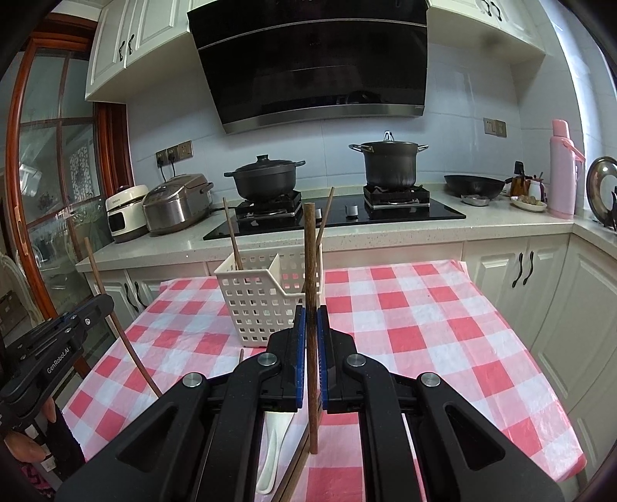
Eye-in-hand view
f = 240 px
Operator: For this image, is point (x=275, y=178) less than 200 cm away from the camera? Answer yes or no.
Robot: Yes
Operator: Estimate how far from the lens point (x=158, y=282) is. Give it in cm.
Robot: Depth: 70 cm.
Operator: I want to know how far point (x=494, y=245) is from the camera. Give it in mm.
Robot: Close to 556 mm.
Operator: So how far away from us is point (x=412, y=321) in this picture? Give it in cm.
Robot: Depth: 38 cm.
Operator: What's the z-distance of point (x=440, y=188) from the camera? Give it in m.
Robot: It's roughly 1.03 m from the lens.
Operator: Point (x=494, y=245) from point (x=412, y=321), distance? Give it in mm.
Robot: I'd say 437 mm.
